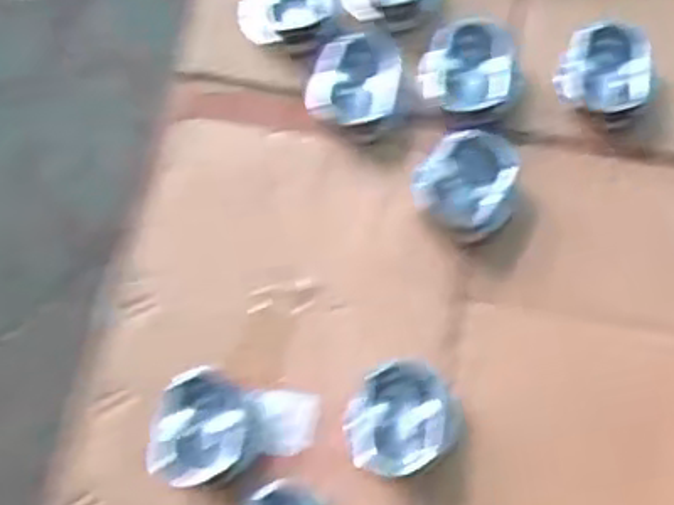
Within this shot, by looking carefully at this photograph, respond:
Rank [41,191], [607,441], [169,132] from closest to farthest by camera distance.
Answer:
[607,441] → [169,132] → [41,191]

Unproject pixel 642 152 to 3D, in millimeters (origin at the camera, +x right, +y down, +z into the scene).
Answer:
(247, -81, 805)

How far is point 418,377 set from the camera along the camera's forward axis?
2.448ft

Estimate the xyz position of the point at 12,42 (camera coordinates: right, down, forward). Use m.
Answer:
(-0.332, -0.218, 1.095)

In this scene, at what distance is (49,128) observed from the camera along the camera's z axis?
1084mm

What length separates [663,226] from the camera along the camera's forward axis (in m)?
0.778

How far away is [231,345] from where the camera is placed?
80.3 cm

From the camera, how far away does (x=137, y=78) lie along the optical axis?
1090 millimetres

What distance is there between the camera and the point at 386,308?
2.639ft

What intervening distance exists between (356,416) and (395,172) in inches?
7.83

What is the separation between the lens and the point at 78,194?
1065 millimetres

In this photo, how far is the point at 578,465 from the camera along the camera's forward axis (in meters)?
0.755

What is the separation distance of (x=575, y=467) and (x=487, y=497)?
0.068 meters

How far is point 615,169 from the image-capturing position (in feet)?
2.620

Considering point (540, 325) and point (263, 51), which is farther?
point (263, 51)

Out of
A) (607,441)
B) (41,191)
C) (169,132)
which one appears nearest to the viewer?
(607,441)

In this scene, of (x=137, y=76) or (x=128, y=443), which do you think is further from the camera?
(x=137, y=76)

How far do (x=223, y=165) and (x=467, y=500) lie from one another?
0.327 meters

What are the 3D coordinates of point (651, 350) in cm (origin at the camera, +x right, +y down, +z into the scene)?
(23.8, 7.6, 76.3)

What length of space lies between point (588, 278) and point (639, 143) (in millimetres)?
122

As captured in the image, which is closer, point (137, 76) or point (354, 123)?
point (354, 123)

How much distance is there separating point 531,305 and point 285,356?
0.192m

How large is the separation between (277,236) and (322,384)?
123 mm
